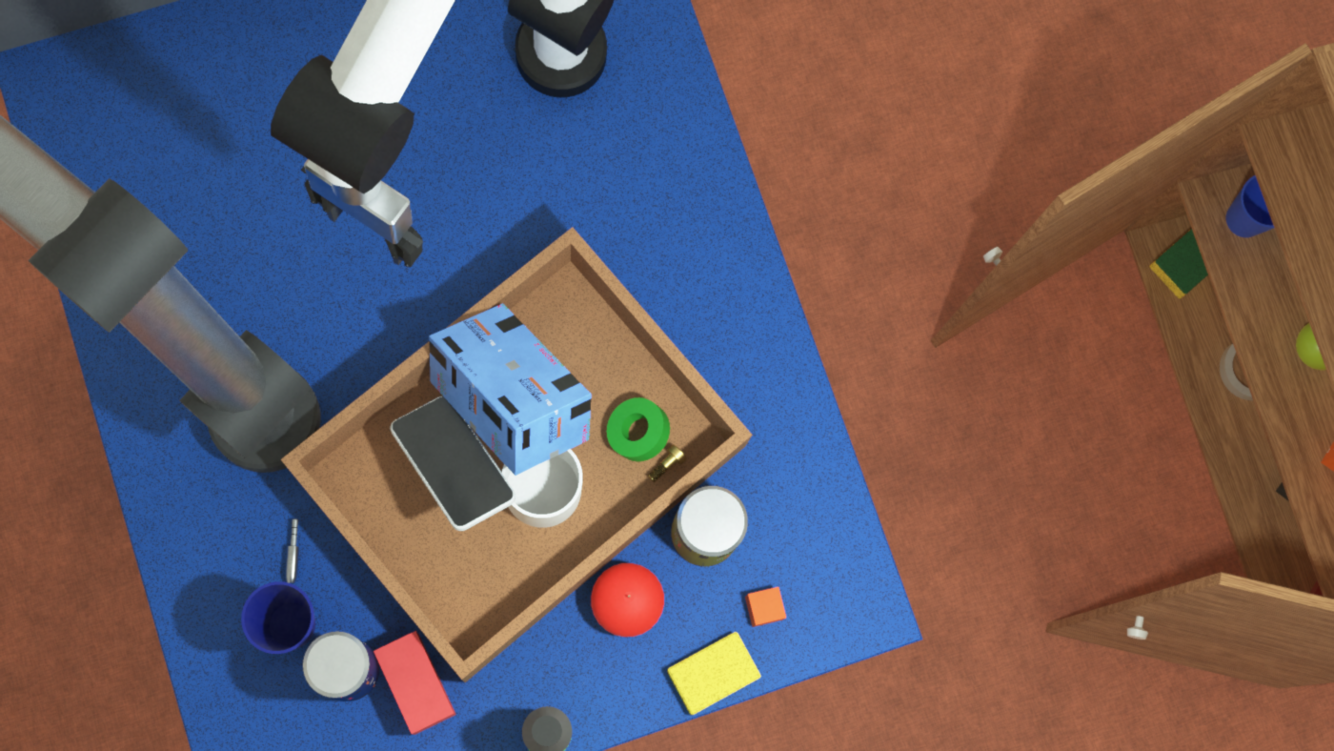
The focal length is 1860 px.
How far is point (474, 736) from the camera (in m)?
1.987
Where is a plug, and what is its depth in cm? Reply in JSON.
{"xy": [293, 555], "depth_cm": 200.3}
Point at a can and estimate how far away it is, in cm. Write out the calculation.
Pixel: (340, 666)
Endpoints: (307, 650), (374, 683)
Size in pixels = sqrt((374 - 307)**2 + (683 - 650)**2) = 75 px
True size ~ 7.8 cm
Depth = focal length * true size / size in pixels = 1860 * 7.8 / 75 = 193.4 cm
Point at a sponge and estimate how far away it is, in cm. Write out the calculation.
Pixel: (713, 673)
Endpoints: (678, 692), (748, 654)
Size in pixels = sqrt((748 - 678)**2 + (692 - 654)**2) = 80 px
True size ~ 8.5 cm
Depth = focal length * true size / size in pixels = 1860 * 8.5 / 80 = 197.6 cm
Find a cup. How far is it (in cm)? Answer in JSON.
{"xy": [278, 618], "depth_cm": 199.7}
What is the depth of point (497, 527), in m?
2.032
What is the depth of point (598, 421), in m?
2.062
